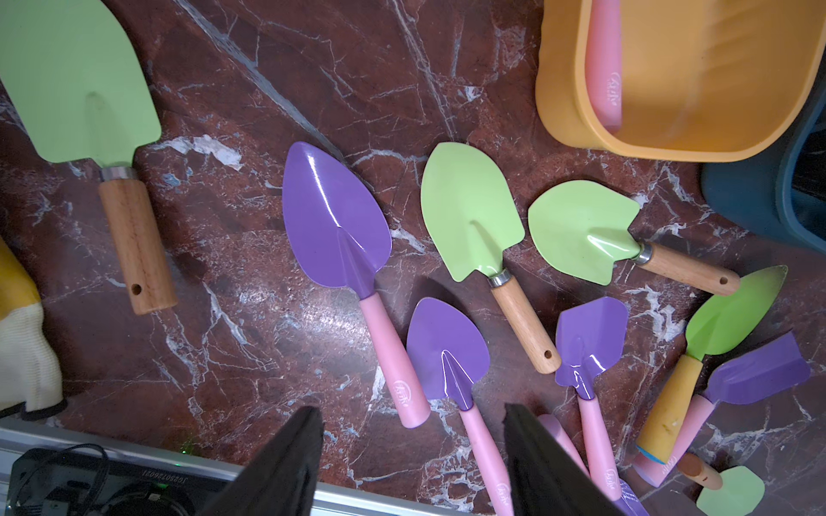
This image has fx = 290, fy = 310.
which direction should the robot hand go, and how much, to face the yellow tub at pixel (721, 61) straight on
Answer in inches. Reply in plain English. For a straight-on approach to the yellow tub, shift the end effector 9.2 inches right and 4.4 inches up.
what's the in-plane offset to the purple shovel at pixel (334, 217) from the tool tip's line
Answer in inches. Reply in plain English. In its own frame, the gripper should go toward the purple shovel at pixel (334, 217) by 2.2 inches left and 0.6 inches up.
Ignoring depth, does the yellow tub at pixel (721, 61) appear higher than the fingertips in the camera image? Yes.
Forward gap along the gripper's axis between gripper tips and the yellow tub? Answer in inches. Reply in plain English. Moving straight along its axis, the tool tip reaches the level of the yellow tub after 7.6 inches.
